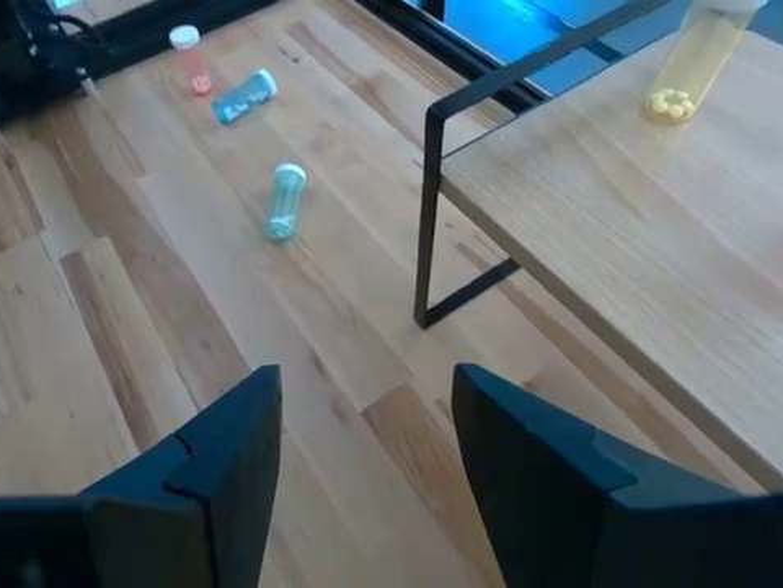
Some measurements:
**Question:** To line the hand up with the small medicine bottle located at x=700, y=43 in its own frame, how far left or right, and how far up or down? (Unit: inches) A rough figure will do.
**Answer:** right 6, up 3

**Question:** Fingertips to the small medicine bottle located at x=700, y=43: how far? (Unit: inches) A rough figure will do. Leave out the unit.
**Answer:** 9

